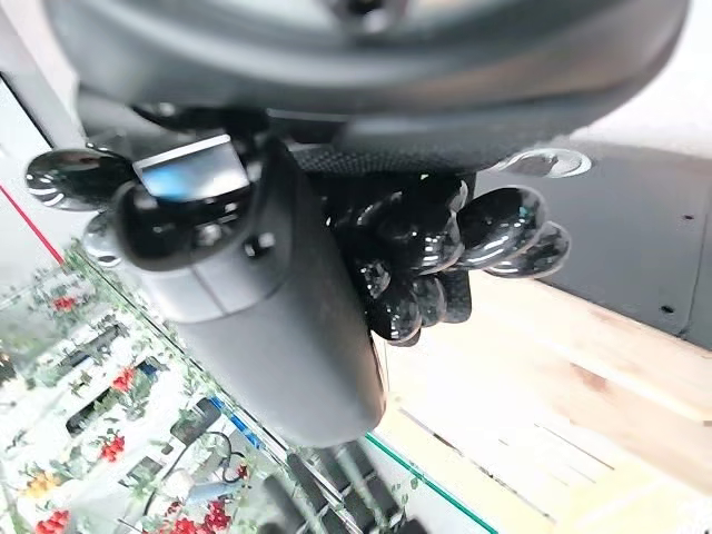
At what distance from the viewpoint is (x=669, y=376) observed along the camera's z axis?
281 mm

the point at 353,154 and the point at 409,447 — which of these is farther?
the point at 409,447

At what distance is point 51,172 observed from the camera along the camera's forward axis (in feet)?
0.259

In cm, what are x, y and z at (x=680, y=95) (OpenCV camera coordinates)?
(46.7, -25.8, 47.1)

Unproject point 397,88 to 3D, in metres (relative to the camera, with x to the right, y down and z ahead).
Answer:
(0.006, -0.026, 0.046)

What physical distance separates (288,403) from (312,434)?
13 mm

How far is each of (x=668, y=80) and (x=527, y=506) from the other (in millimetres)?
686

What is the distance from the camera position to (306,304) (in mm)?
61

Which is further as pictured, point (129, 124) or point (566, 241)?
point (566, 241)

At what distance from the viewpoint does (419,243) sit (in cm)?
8.9

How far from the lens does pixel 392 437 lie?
658mm

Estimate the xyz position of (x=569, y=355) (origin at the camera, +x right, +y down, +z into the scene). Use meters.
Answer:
(0.197, 0.073, 0.306)

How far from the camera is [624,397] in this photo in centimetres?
27.6

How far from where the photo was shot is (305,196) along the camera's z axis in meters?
0.062

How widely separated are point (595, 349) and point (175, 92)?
37.0 cm

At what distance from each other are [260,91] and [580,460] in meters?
0.625

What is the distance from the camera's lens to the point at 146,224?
0.187 ft

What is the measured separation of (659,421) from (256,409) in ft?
1.090

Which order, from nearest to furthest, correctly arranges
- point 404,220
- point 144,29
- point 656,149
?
point 144,29 → point 404,220 → point 656,149

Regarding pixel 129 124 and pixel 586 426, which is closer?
pixel 129 124

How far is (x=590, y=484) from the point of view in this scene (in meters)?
0.499

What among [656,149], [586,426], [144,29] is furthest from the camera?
[656,149]

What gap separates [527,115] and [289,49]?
37 millimetres
